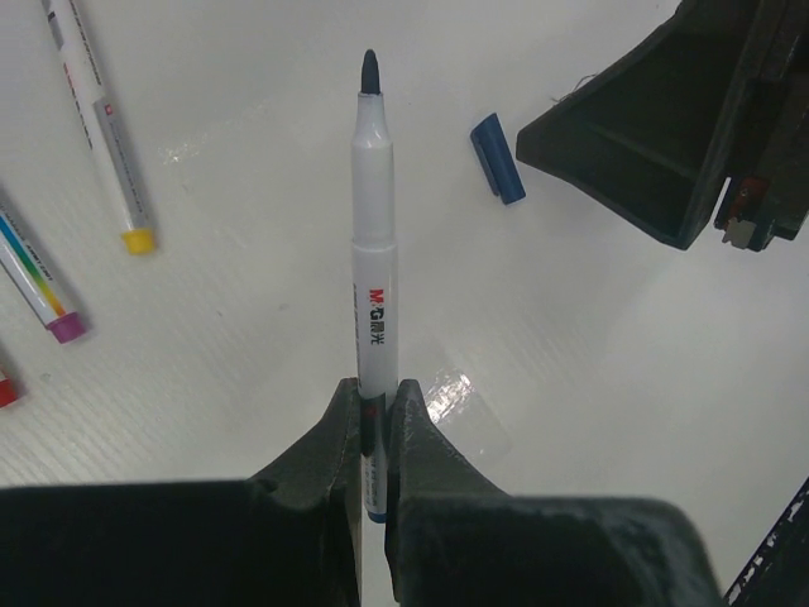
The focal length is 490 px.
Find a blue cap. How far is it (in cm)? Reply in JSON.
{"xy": [487, 135], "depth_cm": 22.6}
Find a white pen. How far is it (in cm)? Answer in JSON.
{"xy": [374, 281], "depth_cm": 11.0}
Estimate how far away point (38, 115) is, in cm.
17.0
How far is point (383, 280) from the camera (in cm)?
11.0
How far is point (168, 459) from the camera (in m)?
0.182
